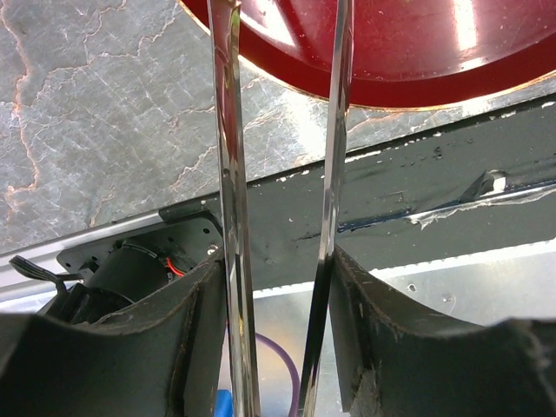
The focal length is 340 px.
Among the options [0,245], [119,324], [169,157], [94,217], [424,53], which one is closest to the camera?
[119,324]

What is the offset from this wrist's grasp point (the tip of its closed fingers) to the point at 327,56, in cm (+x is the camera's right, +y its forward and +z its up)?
(2.9, 5.6, 11.2)

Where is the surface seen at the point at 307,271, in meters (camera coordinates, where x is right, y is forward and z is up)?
(0.022, 0.321, -0.058)

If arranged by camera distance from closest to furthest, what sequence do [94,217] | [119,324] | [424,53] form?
1. [119,324]
2. [424,53]
3. [94,217]

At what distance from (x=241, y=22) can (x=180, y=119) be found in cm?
8.5

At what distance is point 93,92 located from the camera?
0.815 feet

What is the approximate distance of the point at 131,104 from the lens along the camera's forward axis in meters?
0.250

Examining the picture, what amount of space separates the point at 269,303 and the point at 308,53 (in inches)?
9.88

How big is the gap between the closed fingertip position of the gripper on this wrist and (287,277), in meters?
0.186

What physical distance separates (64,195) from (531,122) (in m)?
0.379

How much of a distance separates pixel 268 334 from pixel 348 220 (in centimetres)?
19.2

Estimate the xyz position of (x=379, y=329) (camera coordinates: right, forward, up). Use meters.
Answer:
(0.020, 0.070, -0.025)

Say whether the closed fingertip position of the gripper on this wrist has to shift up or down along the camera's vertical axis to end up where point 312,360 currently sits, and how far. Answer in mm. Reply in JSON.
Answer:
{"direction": "down", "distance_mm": 33}

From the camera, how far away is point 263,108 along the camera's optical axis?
0.775 ft

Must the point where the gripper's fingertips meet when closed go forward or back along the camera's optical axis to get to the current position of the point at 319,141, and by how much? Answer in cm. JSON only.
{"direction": "forward", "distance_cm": 9.6}

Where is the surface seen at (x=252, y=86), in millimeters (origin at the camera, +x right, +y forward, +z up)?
(-21, 229, 83)

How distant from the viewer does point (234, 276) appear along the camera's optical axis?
0.117m

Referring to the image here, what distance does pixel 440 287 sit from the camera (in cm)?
30.8

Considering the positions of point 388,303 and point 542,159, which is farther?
point 542,159

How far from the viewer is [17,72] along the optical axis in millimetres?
248

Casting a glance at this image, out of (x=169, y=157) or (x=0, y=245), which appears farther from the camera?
(x=0, y=245)

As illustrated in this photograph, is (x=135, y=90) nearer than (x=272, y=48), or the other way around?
(x=272, y=48)

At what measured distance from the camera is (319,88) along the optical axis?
201 mm

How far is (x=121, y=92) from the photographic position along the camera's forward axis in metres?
0.245

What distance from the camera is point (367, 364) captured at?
80 millimetres

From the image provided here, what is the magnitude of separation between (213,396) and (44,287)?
0.409 m

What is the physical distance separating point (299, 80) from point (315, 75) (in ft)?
0.042
